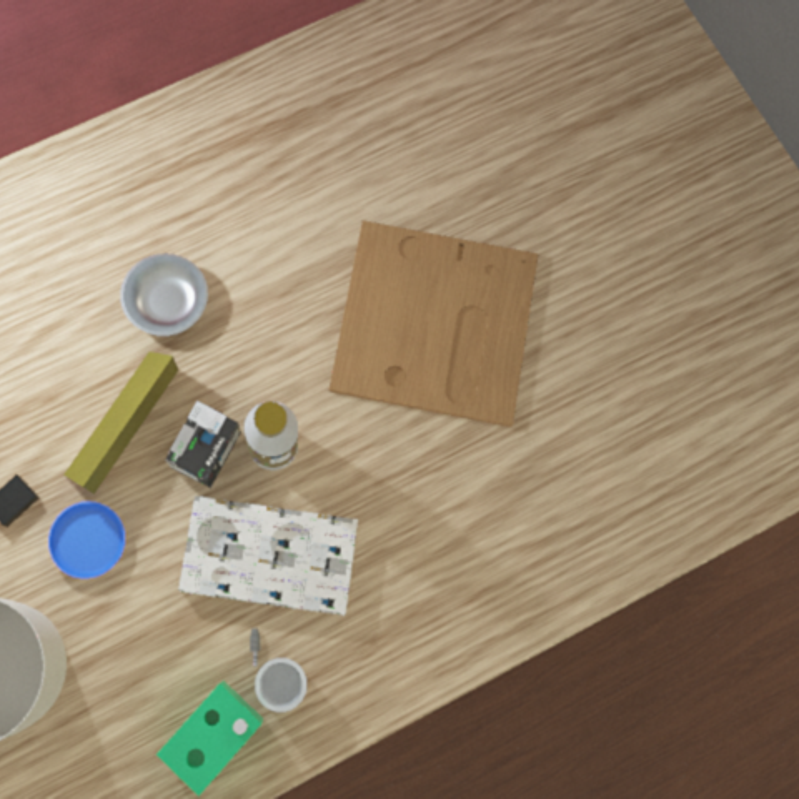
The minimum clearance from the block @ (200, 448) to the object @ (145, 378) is 1.8 inches.
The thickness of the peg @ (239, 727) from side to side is 0.5 inches.
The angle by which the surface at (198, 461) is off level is 0 degrees.
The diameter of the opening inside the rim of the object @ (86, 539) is 2.8 inches.
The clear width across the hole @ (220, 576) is 0.7 inches.
